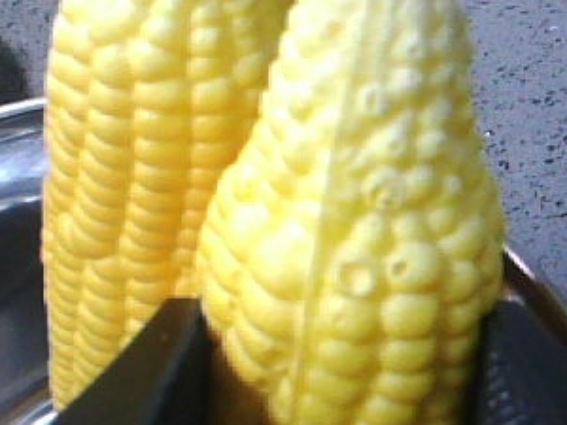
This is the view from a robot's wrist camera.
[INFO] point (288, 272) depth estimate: 10 centimeters
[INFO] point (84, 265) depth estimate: 13 centimeters
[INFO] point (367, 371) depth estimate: 10 centimeters
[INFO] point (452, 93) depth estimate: 10 centimeters
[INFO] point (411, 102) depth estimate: 10 centimeters
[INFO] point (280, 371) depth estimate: 10 centimeters
